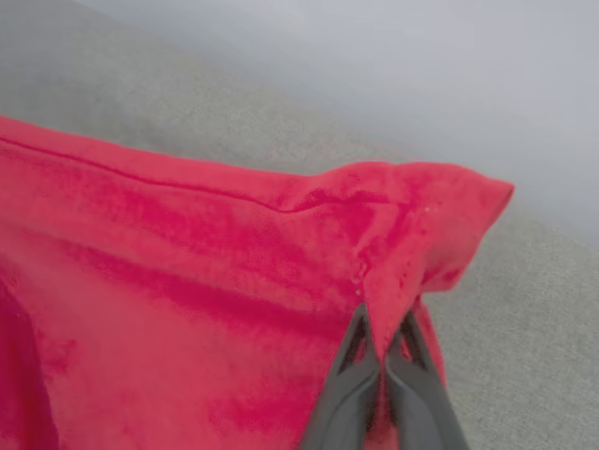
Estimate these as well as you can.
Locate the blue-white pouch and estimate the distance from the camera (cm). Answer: I can't see the blue-white pouch here.
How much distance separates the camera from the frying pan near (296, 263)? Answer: I don't see the frying pan anywhere in the frame.
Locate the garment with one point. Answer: (144, 276)
